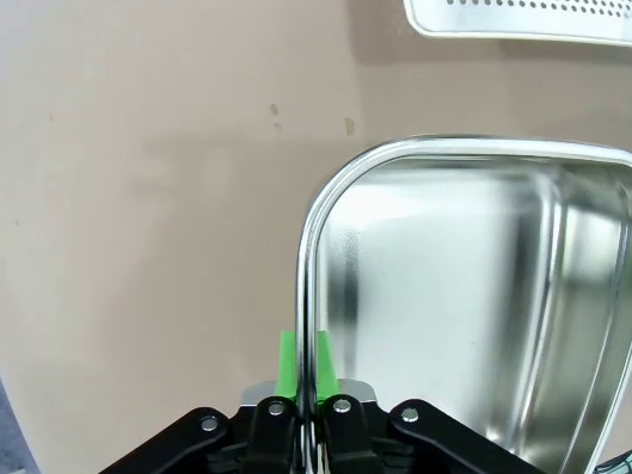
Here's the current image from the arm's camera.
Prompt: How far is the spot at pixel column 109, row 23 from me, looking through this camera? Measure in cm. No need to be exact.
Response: 30 cm

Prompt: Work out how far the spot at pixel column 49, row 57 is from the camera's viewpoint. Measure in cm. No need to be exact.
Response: 30 cm

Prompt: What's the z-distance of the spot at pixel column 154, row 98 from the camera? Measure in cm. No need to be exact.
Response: 31 cm

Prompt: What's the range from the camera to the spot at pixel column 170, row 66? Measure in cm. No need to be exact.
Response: 31 cm

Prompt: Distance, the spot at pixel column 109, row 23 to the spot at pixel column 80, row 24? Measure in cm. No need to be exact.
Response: 3 cm

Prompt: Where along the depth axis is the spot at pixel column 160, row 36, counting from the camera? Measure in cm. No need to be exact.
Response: 31 cm

